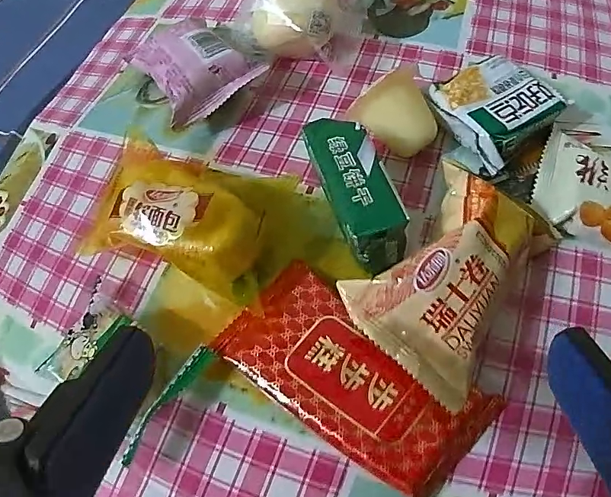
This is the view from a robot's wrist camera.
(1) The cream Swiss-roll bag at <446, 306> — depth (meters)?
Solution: 0.164
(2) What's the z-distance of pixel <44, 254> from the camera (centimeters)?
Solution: 25.4
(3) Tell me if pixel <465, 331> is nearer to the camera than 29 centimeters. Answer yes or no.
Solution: yes
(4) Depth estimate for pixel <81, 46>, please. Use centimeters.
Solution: 35.0
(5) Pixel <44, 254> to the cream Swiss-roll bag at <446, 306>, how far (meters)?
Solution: 0.229
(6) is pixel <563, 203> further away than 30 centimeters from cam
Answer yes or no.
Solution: no
